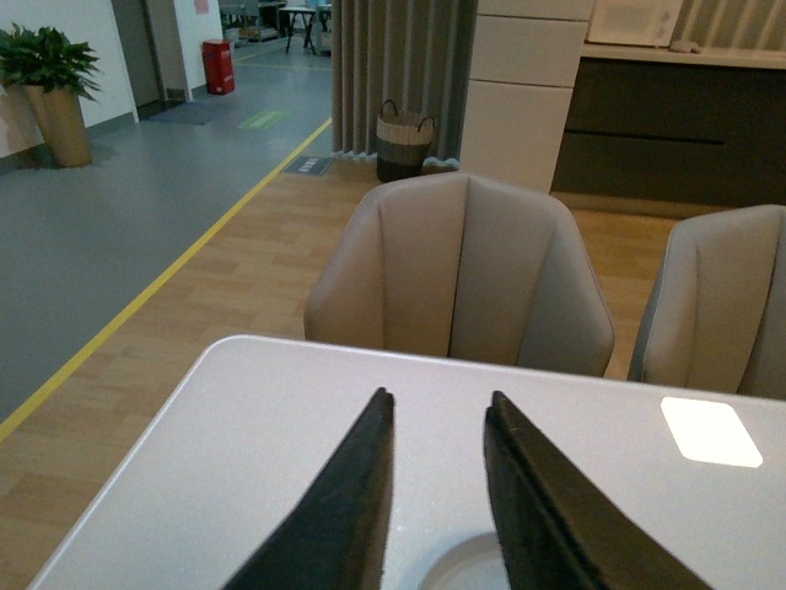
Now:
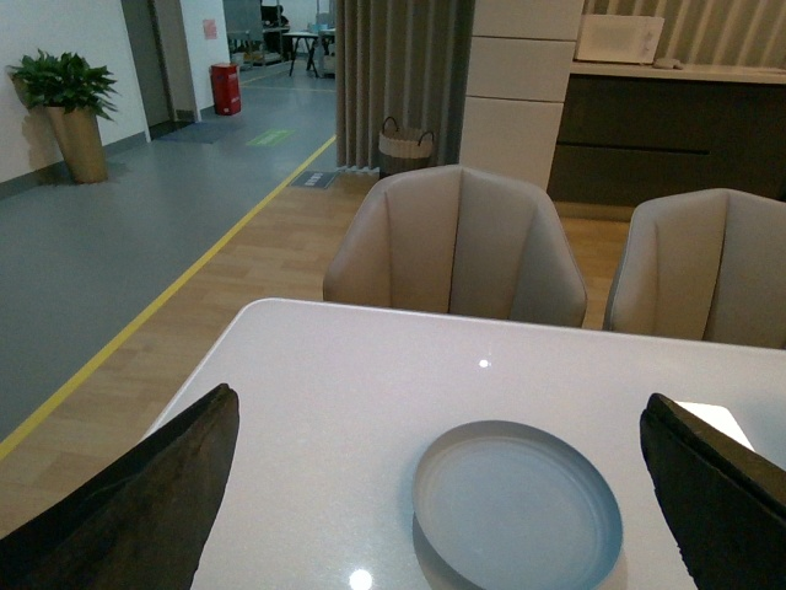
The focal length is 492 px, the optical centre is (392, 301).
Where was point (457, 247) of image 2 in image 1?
[461, 269]
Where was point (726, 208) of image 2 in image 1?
[778, 230]
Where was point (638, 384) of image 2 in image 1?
[681, 458]
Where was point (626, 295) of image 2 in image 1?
[662, 335]
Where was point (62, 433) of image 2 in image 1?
[28, 450]
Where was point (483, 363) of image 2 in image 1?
hidden
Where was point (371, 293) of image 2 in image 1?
[361, 322]
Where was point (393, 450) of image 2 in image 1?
hidden
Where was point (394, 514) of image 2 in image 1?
out of view
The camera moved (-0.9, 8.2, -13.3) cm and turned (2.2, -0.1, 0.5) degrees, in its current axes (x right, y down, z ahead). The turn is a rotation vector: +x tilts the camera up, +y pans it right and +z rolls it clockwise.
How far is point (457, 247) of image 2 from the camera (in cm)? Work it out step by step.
In image 1: (461, 269)
Lens distortion: small
Corrected for the turn = (461, 269) rotated by (-2.2, 0.1, -0.5) degrees = (462, 287)
Shift in y = 287 - 247 = 40 px
Pixels from centre = 287 - 301 = -14 px
Depth = (focal length × move down - pixels from centre × move ahead) / shift = (492 × 8.2 - (-14) × (-13.3)) / 40 = (4034.4 - 186.2) / 40 = 3848.2 / 40 = 96.2 cm
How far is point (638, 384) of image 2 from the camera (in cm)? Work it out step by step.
In image 1: (681, 458)
Lens distortion: small
Corrected for the turn = (681, 458) rotated by (-2.2, 0.1, -0.5) degrees = (687, 477)
Shift in y = 477 - 384 = 93 px
Pixels from centre = 477 - 301 = 176 px
Depth = (focal length × move down - pixels from centre × move ahead) / shift = (492 × 8.2 - 176 × (-13.3)) / 93 = (4034.4 - (-2340.8)) / 93 = 6375.2 / 93 = 68.6 cm
